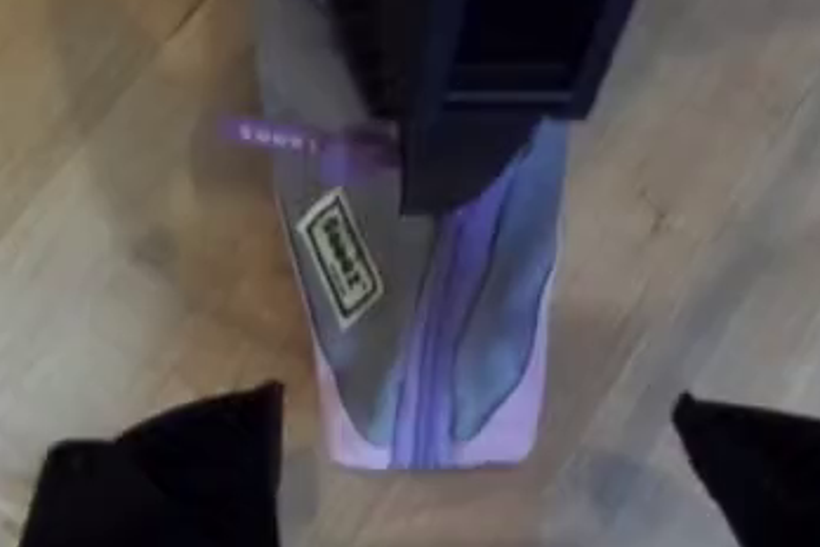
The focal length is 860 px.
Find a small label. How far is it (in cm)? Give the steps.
Location: (326, 227)
Opposite edges: (318, 204), (365, 309)
Span in pixels = sqrt((365 - 318)^2 + (309 - 204)^2) = 115 px
Physical span: about 3.4 cm
Depth = focal length * physical span / span in pixels = 860 * 3.4 / 115 = 25.4 cm
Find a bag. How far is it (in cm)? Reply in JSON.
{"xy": [425, 286], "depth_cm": 24.6}
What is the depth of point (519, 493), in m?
0.300
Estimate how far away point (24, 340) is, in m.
0.333
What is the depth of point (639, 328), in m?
0.313
